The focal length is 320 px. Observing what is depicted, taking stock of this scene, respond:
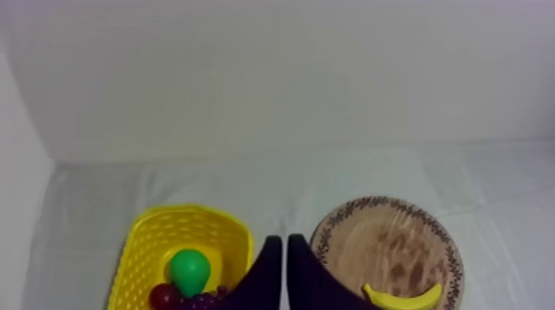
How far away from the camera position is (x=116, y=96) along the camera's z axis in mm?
543

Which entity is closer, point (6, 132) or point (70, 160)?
point (6, 132)

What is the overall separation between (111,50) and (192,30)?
0.150m

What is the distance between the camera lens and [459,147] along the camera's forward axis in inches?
29.57

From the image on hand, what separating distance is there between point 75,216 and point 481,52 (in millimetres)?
935

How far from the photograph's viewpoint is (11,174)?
43.9 centimetres

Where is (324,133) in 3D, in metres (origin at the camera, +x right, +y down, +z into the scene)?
(0.099, -0.052, 0.671)

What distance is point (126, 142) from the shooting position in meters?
0.613

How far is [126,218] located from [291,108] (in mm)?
398

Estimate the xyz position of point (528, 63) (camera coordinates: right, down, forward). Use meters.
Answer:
(0.627, -0.236, 0.586)

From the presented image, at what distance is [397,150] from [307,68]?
324 mm

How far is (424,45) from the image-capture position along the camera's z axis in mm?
548

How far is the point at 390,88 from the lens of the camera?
2.010 ft

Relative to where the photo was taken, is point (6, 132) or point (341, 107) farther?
point (341, 107)

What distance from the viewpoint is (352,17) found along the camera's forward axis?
498 mm

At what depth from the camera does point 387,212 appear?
594 mm

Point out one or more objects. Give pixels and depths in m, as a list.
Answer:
- basket [149, 248]: 0.461 m
- board [383, 248]: 0.561 m
- pear [189, 271]: 0.455 m
